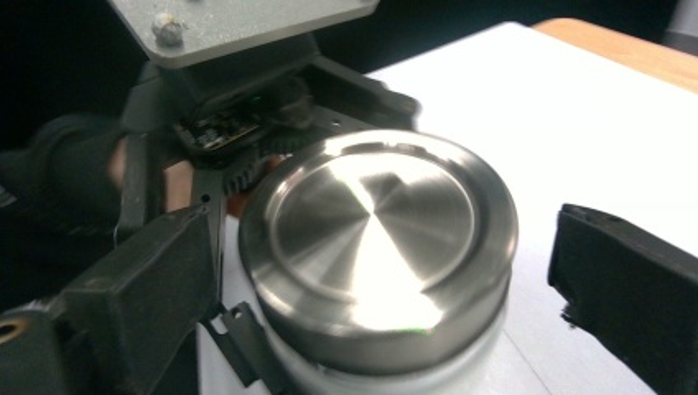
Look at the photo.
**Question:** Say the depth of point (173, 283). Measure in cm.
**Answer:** 7 cm

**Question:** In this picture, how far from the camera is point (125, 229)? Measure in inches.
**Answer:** 4 in

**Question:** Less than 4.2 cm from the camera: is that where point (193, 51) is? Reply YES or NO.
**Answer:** NO

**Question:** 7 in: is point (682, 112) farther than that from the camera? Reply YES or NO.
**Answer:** YES

